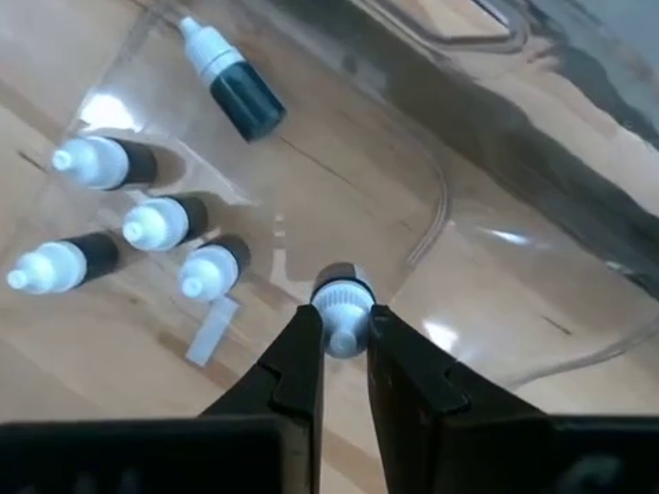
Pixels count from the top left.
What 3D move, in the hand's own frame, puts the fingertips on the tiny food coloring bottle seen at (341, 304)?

left: 0.1 cm; up: 0.6 cm; back: 0.2 cm

